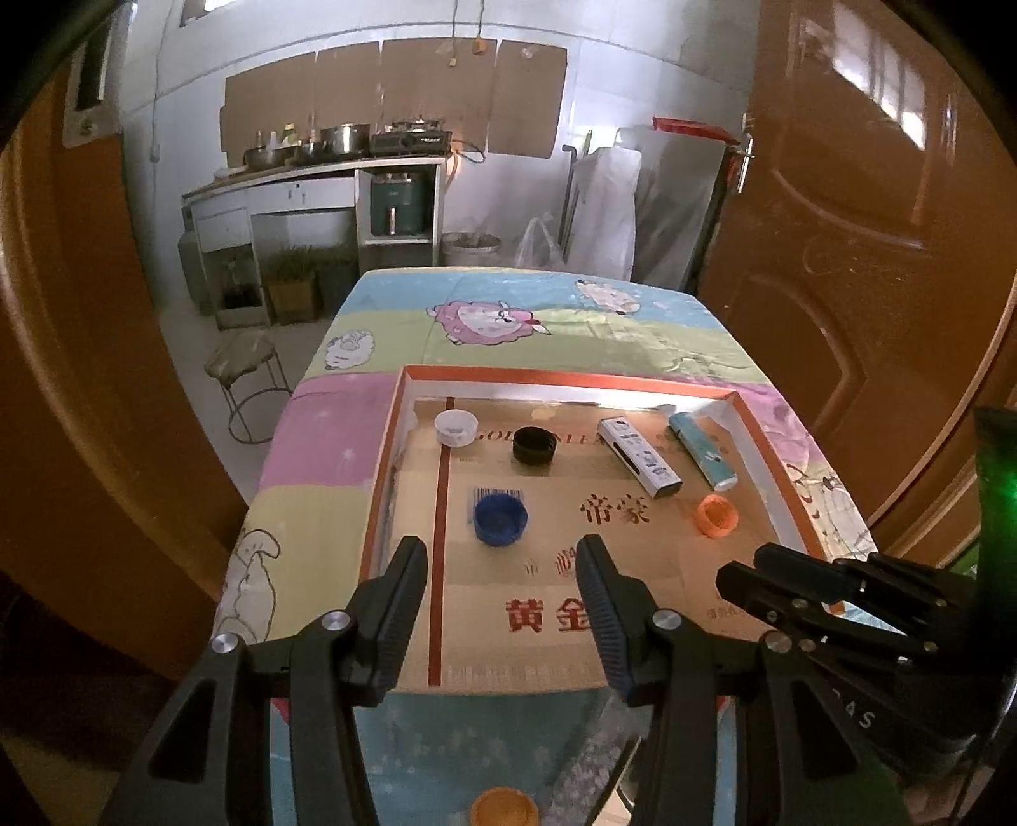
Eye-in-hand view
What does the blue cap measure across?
The blue cap: about 3.0 cm.

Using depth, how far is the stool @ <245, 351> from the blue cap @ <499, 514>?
114.8 cm

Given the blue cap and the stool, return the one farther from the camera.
The stool is the farther one.

